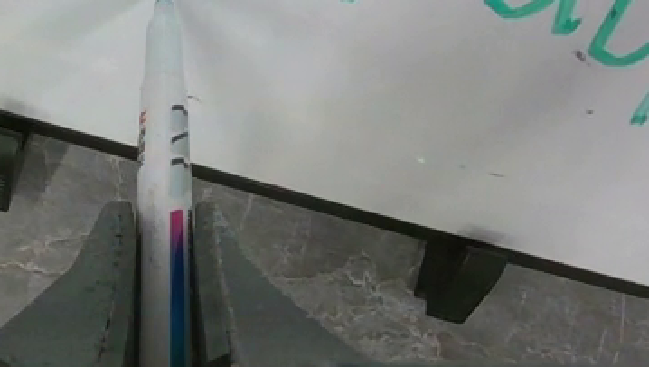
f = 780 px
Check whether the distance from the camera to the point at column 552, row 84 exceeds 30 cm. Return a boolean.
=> False
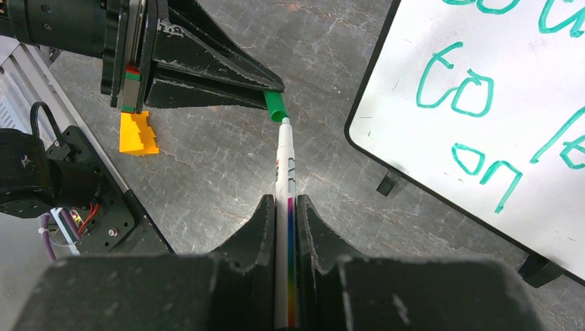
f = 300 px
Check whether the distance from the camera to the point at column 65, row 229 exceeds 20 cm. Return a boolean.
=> True
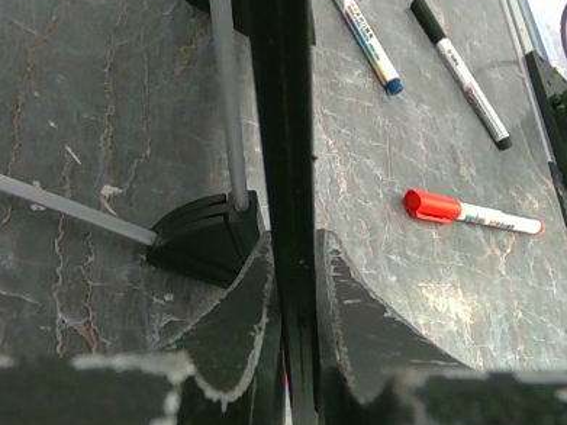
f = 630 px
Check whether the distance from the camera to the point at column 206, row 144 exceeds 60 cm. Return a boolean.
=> False
